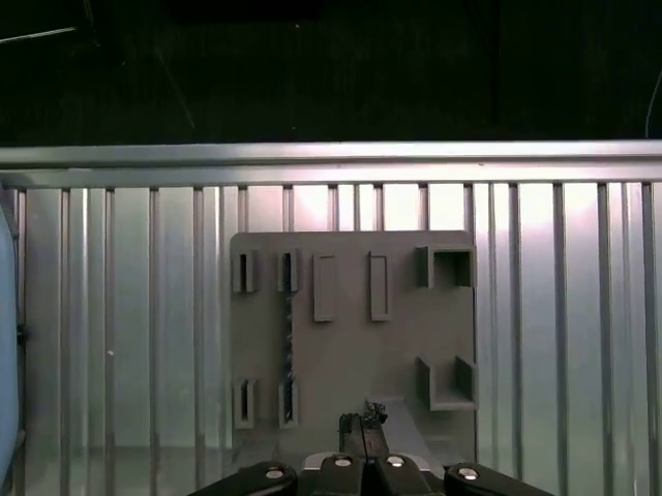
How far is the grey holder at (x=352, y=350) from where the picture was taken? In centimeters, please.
about 35.0 cm
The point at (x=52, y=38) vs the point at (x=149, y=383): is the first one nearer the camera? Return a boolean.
false
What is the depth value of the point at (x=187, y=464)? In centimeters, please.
about 35.5 cm
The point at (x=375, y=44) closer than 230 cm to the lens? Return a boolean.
true
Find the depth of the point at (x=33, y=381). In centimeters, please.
about 35.5 cm
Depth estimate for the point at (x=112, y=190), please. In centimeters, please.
about 36.2 cm
